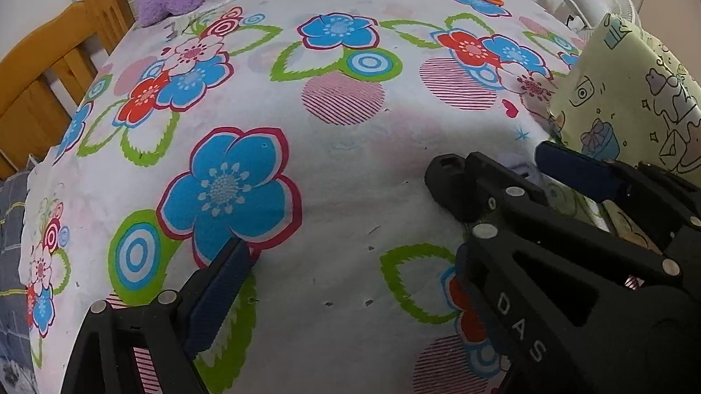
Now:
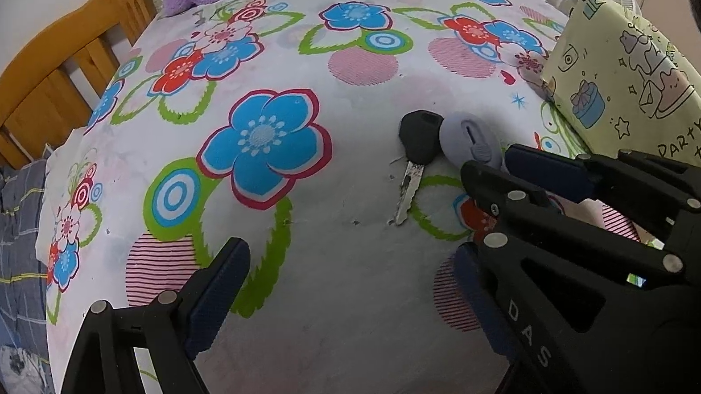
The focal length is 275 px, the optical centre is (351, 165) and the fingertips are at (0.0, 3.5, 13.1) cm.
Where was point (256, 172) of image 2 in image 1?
[217, 237]
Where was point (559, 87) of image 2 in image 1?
[569, 123]
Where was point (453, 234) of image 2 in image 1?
[439, 315]
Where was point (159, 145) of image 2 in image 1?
[119, 191]
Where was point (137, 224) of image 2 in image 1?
[103, 282]
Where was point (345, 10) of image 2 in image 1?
[327, 23]
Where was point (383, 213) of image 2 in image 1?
[359, 292]
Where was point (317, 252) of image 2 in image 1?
[285, 335]
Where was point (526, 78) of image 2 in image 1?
[530, 107]
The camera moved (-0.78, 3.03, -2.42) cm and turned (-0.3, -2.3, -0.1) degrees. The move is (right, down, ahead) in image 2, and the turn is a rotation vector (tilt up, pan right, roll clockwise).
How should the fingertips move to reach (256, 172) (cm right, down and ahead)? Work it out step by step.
Same point in image 1: (217, 237)
Lens distortion: too large to triangulate
Depth by eye ~ 14.7 cm
Right of the camera ~ -5.3 cm
Down from the camera ~ 0.4 cm
Offset = (right, down, depth) - fingertips = (-5.3, 0.4, 14.7) - (0.0, 3.5, 13.1) = (-5.3, -3.1, 1.6) cm
Between the fingers? no
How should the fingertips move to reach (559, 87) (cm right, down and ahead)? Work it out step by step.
Same point in image 1: (569, 123)
Lens distortion: too large to triangulate
Depth by eye ~ 15.4 cm
Right of the camera ~ 15.5 cm
Down from the camera ~ -5.8 cm
Offset = (right, down, depth) - fingertips = (15.5, -5.8, 15.4) - (0.0, 3.5, 13.1) = (15.5, -9.3, 2.3) cm
Between the fingers? no
